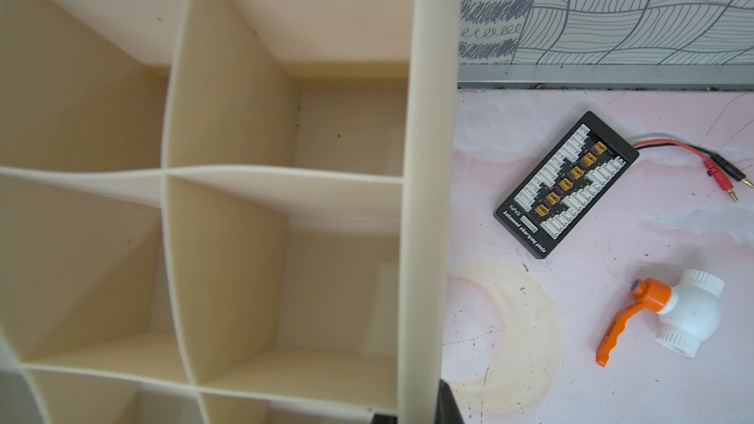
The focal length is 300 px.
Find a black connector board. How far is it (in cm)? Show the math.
Pixel: (591, 156)
Edges: (517, 237), (614, 132)
Apparent size = sqrt((614 - 517)^2 + (237 - 132)^2) = 143 px
Physical size: about 14.4 cm
Distance = focal length * physical size / apparent size = 300 * 14.4 / 143 = 30.2 cm
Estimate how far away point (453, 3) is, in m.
0.065
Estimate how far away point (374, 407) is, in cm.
8.1
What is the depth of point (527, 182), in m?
0.320
